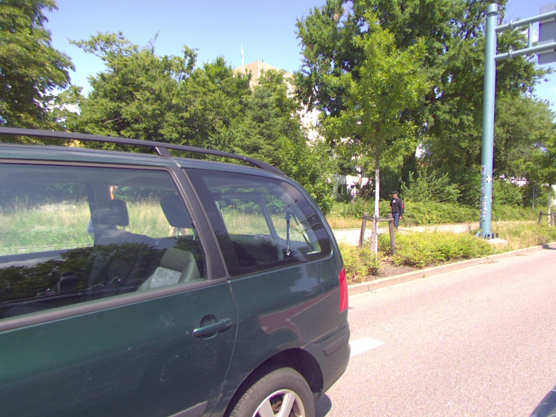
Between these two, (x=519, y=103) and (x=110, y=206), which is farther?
(x=519, y=103)

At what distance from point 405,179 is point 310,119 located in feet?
63.3

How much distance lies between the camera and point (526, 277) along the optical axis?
26.7ft

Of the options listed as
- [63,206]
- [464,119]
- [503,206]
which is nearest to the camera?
[63,206]

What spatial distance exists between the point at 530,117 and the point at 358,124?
32.4 m

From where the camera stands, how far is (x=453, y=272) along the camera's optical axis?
854 cm

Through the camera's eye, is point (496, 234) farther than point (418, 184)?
No

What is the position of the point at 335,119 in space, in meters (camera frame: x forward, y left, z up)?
(8.29, -1.24, 1.87)

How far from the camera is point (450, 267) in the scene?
8.91 meters

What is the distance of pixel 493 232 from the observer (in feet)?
42.8

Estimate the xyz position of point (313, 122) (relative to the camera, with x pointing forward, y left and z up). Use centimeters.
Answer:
(887, -81, 194)

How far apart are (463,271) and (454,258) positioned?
120cm

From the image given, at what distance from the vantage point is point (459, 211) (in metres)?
24.2

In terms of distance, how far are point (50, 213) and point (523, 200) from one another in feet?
132

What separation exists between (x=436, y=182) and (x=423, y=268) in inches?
784

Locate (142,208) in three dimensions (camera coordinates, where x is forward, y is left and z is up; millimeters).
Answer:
(1612, 586, 2)

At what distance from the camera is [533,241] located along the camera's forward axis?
44.7 feet

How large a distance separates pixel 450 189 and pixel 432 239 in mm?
15672

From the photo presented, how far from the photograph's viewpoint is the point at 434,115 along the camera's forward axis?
85.3ft

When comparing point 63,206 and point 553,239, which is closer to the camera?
point 63,206

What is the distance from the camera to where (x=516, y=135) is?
113 feet

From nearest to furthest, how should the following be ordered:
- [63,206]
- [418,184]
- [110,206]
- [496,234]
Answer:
[63,206] < [110,206] < [496,234] < [418,184]

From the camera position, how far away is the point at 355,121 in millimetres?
8529
